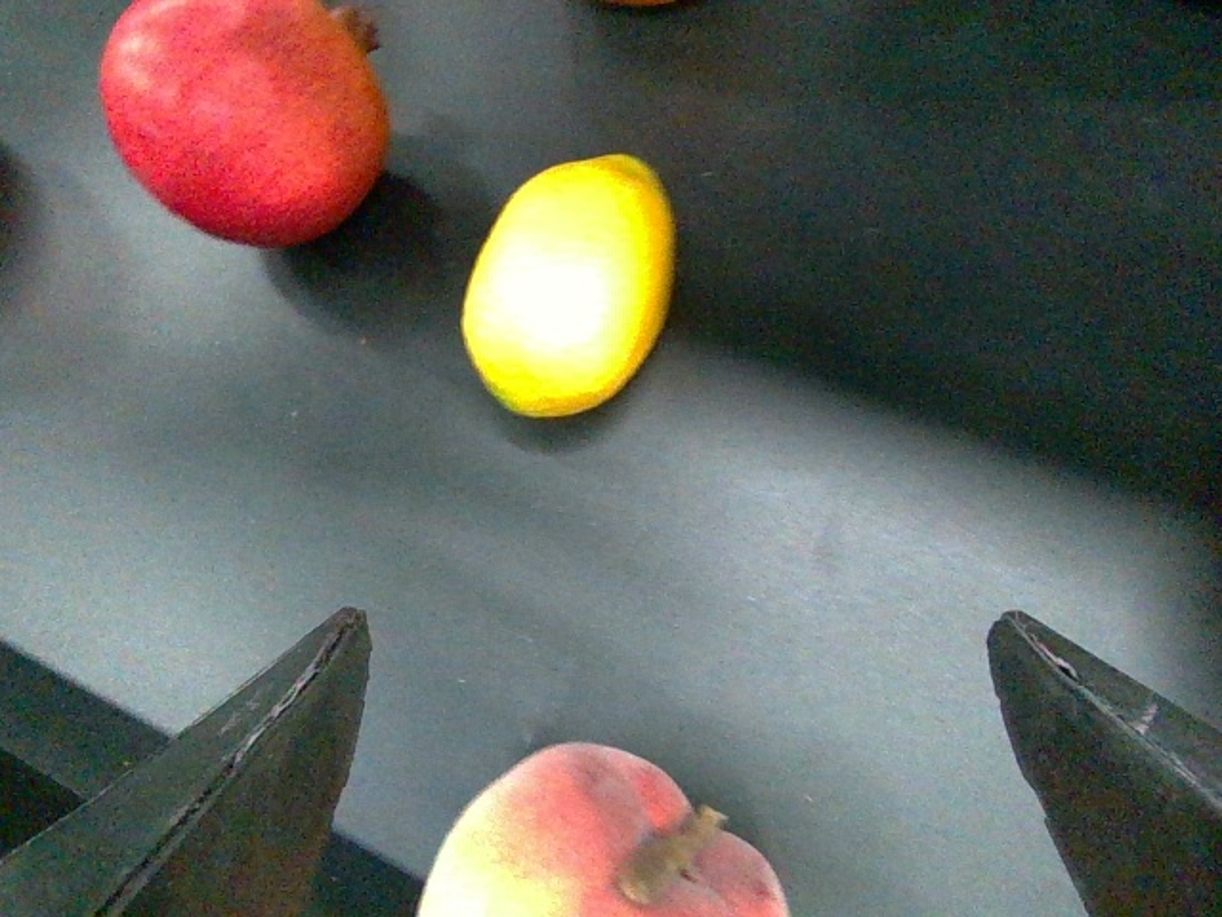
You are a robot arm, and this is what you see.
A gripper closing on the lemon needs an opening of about 5.8 cm.
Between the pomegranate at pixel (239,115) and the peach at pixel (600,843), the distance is 21.0 cm.
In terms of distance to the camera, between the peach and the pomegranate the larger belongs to the pomegranate.
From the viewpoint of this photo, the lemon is 20.2 cm away.
